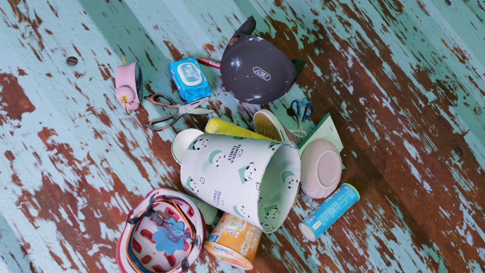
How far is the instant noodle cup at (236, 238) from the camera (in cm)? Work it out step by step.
Edge pixels: (204, 243), (253, 267)
Actual size: about 15.0 cm
Size in pixels = sqrt((253 - 204)^2 + (267 - 243)^2) = 55 px
Focal length: about 350 px
Distance = focal length * actual size / size in pixels = 350 * 15.0 / 55 = 95.5 cm
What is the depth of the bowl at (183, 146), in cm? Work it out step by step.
Edge pixels: (198, 129), (175, 160)
Actual size: about 11.5 cm
Size in pixels = sqrt((198 - 175)^2 + (160 - 129)^2) = 39 px
Distance = focal length * actual size / size in pixels = 350 * 11.5 / 39 = 103.2 cm
